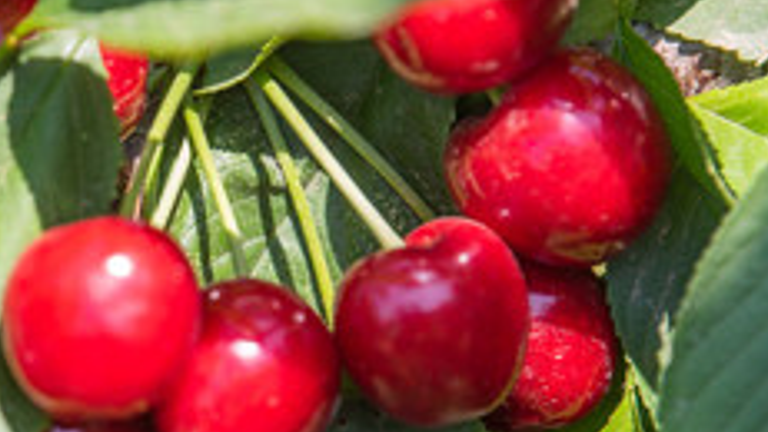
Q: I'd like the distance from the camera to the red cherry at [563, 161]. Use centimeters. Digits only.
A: 31.1
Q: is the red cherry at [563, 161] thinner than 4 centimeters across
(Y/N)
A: Y.
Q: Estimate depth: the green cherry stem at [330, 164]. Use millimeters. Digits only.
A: 323
